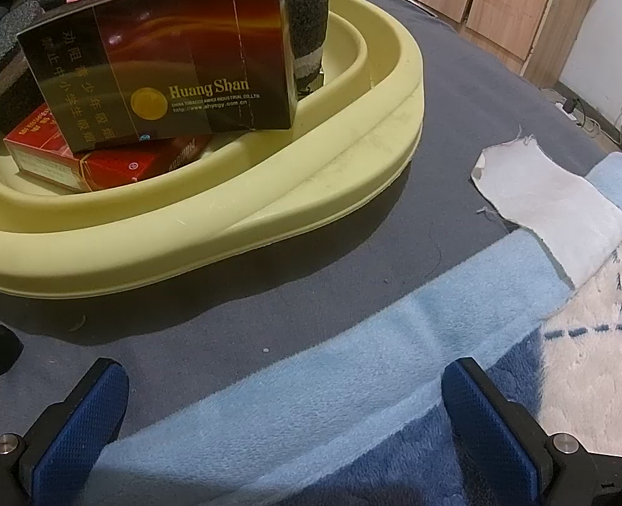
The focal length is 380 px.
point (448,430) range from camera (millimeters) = 111
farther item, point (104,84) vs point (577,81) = point (577,81)
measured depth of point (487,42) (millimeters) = 1412
